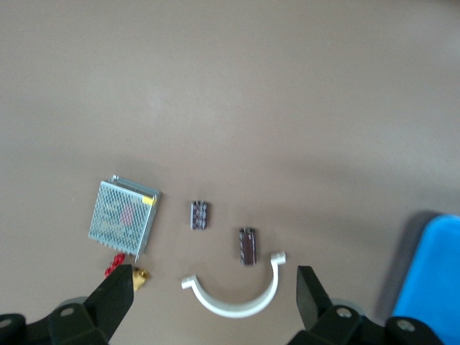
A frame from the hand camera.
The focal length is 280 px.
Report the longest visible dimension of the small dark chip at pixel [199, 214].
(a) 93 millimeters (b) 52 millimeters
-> b
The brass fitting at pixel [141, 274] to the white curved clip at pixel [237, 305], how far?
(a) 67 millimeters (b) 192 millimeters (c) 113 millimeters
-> b
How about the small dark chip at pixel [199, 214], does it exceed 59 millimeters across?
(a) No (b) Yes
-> a
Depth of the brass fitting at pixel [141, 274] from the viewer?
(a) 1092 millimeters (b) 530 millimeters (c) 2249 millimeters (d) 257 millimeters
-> b
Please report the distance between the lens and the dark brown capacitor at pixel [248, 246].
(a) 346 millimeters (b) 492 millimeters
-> b
